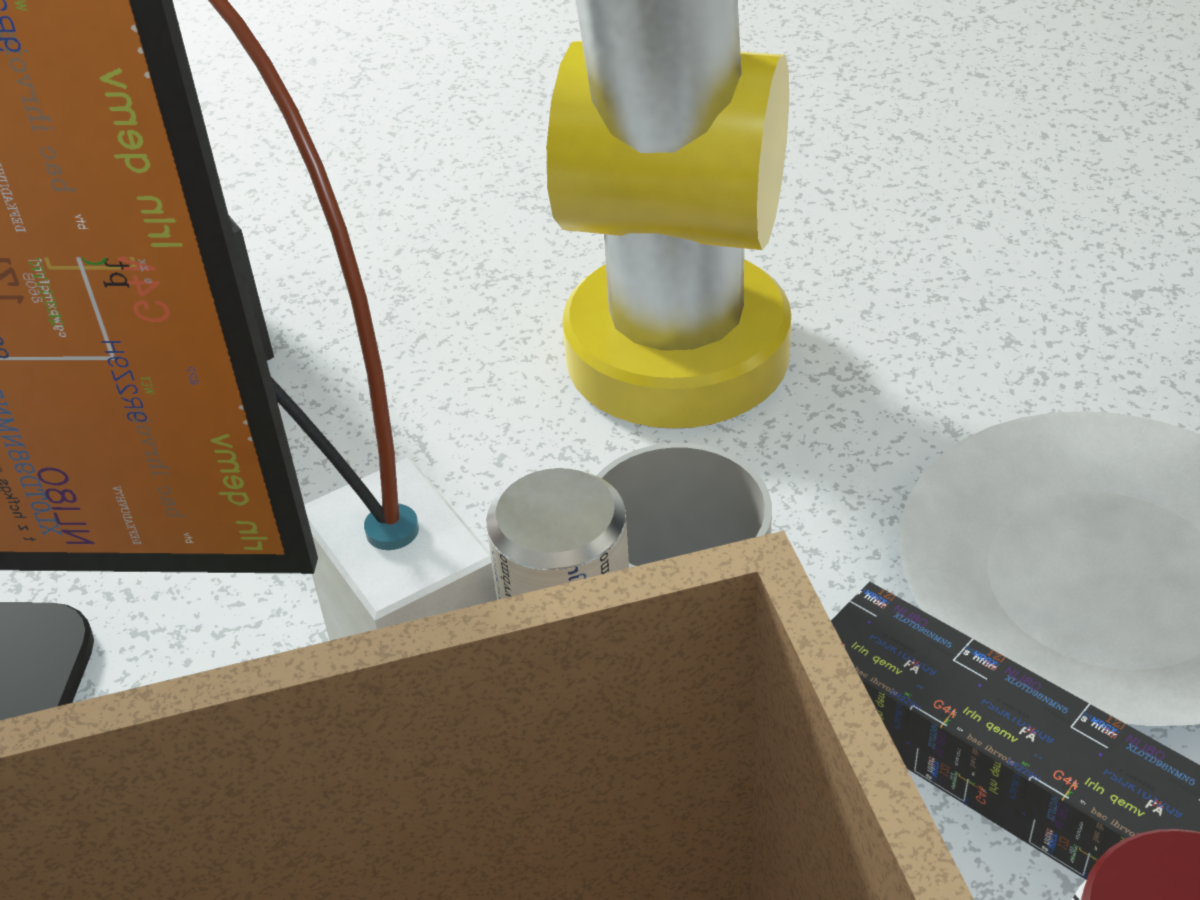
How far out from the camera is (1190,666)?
676mm

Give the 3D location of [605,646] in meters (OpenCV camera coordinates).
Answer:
(0.002, 0.056, 0.446)

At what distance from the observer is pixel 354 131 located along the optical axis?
3.450 feet

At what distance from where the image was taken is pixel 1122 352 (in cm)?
84.0

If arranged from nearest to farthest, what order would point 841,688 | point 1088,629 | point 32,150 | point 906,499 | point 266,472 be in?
1. point 841,688
2. point 32,150
3. point 266,472
4. point 1088,629
5. point 906,499

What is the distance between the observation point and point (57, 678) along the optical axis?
0.70m

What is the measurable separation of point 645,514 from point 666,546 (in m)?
0.03

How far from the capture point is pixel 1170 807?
23.04 inches

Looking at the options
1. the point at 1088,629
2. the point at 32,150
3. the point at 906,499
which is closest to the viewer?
the point at 32,150

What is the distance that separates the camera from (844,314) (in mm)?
877

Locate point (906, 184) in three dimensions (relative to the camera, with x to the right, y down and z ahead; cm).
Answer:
(19.1, -16.5, 96.9)

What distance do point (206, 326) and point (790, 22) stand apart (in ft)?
2.41

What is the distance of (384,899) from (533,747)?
0.08 m

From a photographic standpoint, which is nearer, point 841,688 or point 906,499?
point 841,688

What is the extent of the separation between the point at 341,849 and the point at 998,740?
27.3cm

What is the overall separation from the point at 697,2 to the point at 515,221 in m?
0.33

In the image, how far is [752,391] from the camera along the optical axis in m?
0.81

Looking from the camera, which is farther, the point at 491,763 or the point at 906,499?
the point at 906,499

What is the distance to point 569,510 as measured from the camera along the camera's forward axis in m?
0.59

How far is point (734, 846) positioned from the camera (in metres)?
0.53

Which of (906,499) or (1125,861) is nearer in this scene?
(1125,861)

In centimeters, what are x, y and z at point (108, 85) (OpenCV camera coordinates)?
(-13.9, -10.3, 44.0)

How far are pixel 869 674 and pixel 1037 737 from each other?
7.0 centimetres
